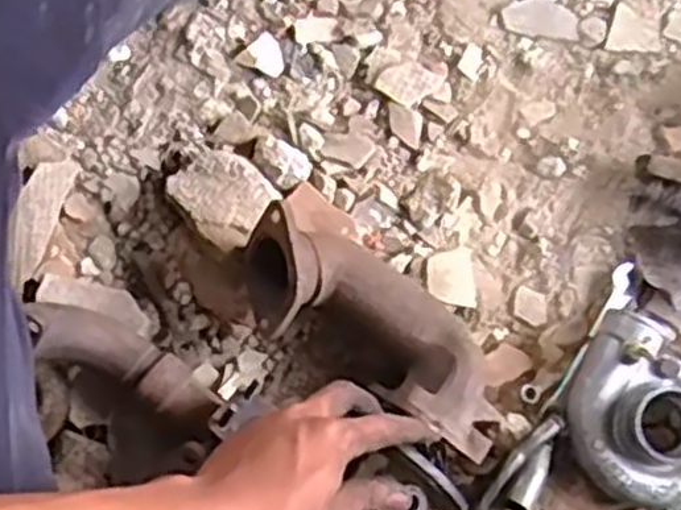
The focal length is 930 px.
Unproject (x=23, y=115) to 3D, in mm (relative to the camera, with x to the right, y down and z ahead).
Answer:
(-184, -81, 533)

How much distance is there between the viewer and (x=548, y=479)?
0.770m

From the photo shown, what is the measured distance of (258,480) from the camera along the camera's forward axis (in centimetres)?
50.3

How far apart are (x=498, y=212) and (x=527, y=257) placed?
0.154 feet

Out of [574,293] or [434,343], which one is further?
[574,293]

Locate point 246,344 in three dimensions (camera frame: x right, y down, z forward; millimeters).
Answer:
(-80, 76, 782)

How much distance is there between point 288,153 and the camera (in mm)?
806

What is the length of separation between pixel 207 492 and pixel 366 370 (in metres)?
0.302

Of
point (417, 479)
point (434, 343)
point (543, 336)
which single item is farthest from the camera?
point (543, 336)

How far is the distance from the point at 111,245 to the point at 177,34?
0.671ft

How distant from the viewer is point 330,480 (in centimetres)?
52.5

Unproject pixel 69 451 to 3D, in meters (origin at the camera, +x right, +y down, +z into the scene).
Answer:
(-0.214, 0.155, 0.726)

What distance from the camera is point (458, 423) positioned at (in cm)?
69.4

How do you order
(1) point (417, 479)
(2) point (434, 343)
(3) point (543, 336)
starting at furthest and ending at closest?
(3) point (543, 336) → (2) point (434, 343) → (1) point (417, 479)

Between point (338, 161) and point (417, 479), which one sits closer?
point (417, 479)

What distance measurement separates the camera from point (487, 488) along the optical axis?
75.0 cm

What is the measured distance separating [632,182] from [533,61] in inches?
5.59

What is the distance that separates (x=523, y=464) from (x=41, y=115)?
0.454 meters

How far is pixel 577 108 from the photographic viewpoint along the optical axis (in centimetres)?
85.5

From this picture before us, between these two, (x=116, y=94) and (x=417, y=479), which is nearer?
(x=417, y=479)

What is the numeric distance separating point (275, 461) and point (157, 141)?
0.389 metres

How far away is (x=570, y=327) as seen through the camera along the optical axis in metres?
0.804

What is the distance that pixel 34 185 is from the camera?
788mm
